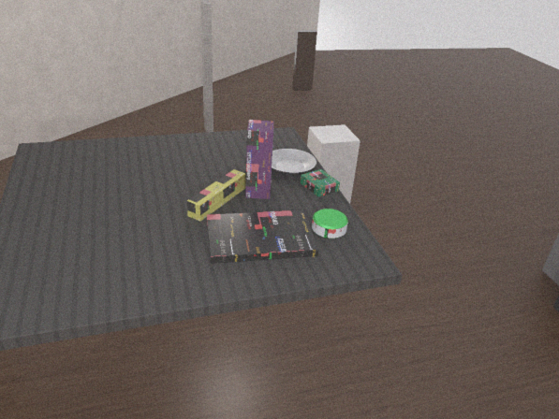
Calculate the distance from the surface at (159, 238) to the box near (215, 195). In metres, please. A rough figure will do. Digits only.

0.2

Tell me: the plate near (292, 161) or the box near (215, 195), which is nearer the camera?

box

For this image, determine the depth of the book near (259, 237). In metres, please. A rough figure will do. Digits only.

1.1

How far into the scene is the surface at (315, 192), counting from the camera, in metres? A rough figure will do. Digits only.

1.3

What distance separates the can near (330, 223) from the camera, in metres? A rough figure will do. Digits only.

1.2

